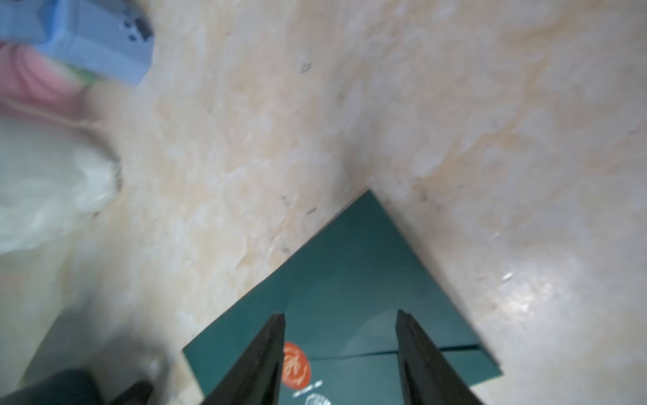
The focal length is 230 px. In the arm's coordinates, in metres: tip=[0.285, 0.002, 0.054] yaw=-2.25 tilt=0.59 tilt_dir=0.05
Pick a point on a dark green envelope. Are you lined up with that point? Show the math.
Dark green envelope: at (340, 289)
Going straight down, the gripper lands at: (365, 284)
Offset right in the image ~ -0.016 m
Offset up in the image ~ -0.005 m
Image right, in the arm's axes = (cos(yaw), sin(yaw)) = (cos(-2.25), sin(-2.25)) = (-0.628, -0.778)
Image up, in the arm's axes = (-sin(yaw), cos(yaw)) = (0.778, -0.628)
Move = offset right * image right + offset up * image up = -0.016 * (-0.628, -0.778) + (-0.005) * (0.778, -0.628) = (0.006, 0.016) m
New position = tip + move = (0.285, 0.002) + (0.006, 0.016) = (0.291, 0.018) m
Distance to move = sqrt(0.006**2 + 0.016**2) = 0.017 m
Lined up (within 0.02 m)? 0.017 < 0.02, so yes
